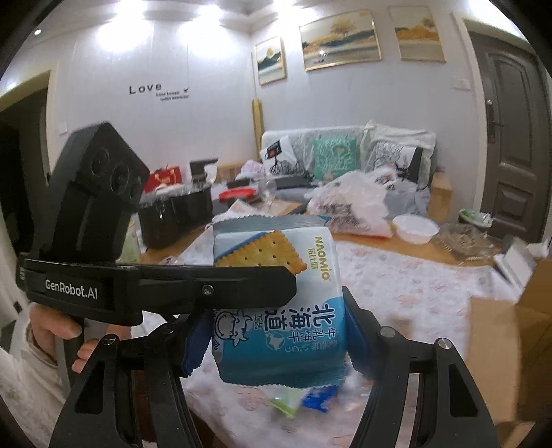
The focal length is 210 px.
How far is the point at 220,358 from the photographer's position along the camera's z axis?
0.085m

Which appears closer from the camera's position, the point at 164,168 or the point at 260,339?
the point at 260,339

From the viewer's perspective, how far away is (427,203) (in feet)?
3.362

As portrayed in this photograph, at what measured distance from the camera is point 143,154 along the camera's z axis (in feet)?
4.948

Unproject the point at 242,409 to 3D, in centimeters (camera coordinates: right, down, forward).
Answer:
(-3.8, 20.5, 18.3)

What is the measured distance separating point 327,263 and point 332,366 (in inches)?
2.06

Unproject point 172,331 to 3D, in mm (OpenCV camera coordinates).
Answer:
(-42, 40, 73)

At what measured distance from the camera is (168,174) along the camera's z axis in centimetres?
162.8

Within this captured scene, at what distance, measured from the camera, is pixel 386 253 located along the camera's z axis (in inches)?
18.00

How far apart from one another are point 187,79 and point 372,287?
2275mm

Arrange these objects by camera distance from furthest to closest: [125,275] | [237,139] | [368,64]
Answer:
[237,139], [368,64], [125,275]

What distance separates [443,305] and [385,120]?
1.675 metres

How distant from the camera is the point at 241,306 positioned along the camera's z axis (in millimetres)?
87

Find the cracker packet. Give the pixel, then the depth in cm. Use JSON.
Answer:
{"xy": [293, 344], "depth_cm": 8.6}

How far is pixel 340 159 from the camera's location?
159.2cm

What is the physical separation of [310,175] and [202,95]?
1.382 metres

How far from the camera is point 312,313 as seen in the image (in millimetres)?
92

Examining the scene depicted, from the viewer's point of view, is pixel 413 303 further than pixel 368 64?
No
